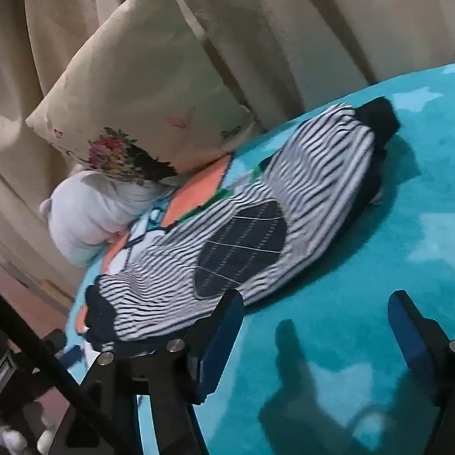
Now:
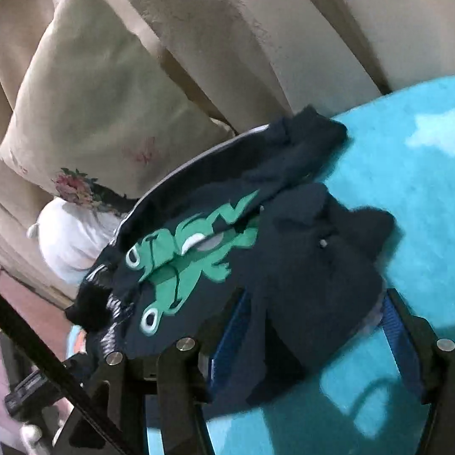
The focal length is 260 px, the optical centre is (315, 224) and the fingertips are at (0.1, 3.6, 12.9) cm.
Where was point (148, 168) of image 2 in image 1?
[183, 134]
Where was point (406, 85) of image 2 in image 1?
[388, 78]
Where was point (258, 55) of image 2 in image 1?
[278, 56]
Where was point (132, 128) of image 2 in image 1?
[177, 98]
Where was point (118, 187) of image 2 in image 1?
[152, 150]
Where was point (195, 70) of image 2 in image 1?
[230, 60]
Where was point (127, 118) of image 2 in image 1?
[175, 89]
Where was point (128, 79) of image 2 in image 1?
[182, 58]
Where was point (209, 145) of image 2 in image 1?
[235, 122]
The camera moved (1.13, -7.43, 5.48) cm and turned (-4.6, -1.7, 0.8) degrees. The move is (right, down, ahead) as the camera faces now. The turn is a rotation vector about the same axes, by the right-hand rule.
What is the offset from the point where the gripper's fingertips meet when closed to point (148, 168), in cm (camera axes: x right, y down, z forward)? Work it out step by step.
In image 1: (183, 134)
Lens distortion: too large to triangulate
Depth ≈ 21.8 cm
Right of the camera ≈ -16.9 cm
Down from the camera ≈ -5.6 cm
From the fingertips = (right, down, depth) − fingertips = (-16.9, -5.6, 21.8) − (0.1, 3.6, 12.9) = (-17.0, -9.2, 8.9) cm
Between the fingers? no
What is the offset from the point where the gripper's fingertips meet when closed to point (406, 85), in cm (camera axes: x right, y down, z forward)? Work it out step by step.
In image 1: (388, 78)
Lens distortion: too large to triangulate
Depth ≈ 20.8 cm
Right of the camera ≈ 8.5 cm
Down from the camera ≈ -13.1 cm
From the fingertips = (right, down, depth) − fingertips = (8.5, -13.1, 20.8) − (0.1, 3.6, 12.9) = (8.4, -16.7, 7.9) cm
Between the fingers? no
